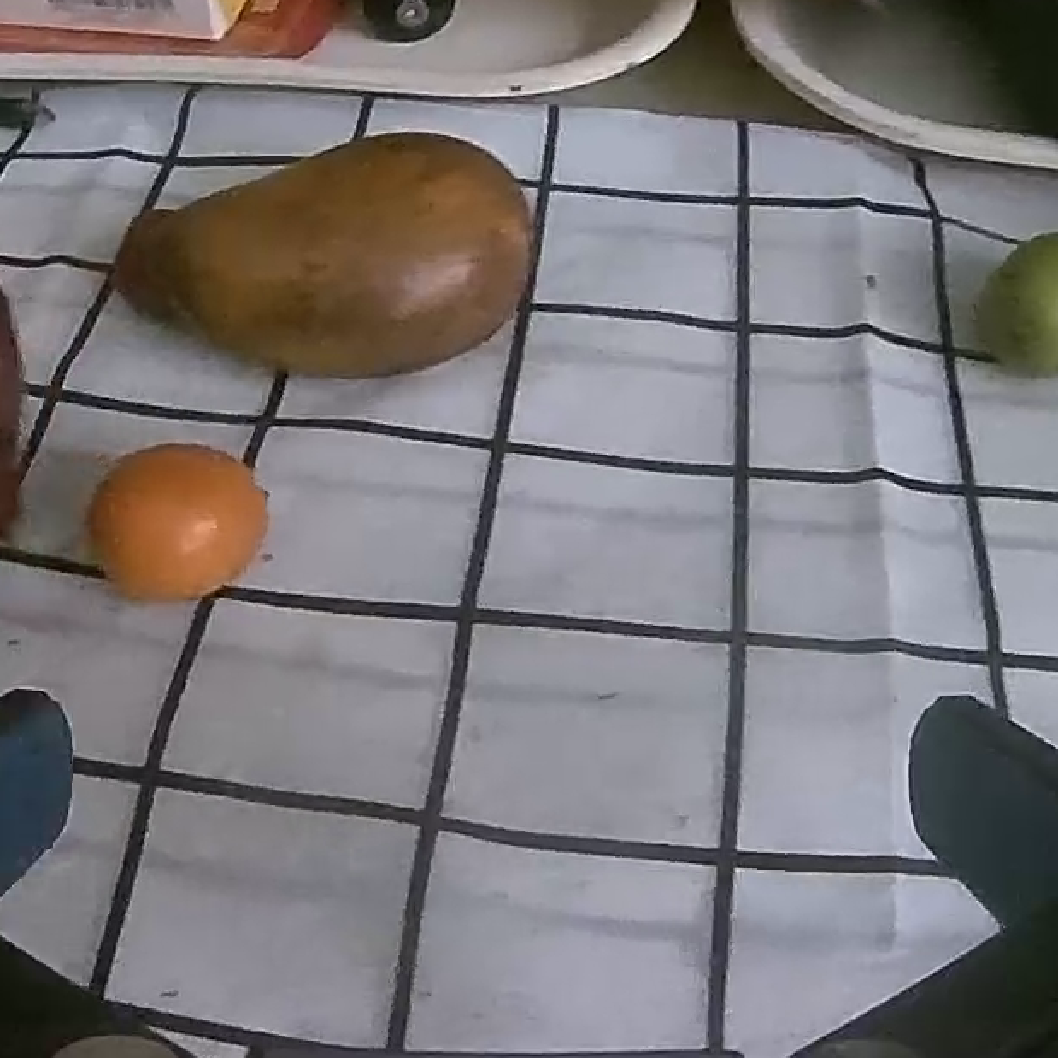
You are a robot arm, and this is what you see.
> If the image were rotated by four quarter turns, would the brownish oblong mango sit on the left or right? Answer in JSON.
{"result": "left"}
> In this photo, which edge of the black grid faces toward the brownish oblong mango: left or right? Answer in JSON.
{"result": "left"}
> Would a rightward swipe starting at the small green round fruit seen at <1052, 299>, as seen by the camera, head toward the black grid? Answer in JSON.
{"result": "no"}
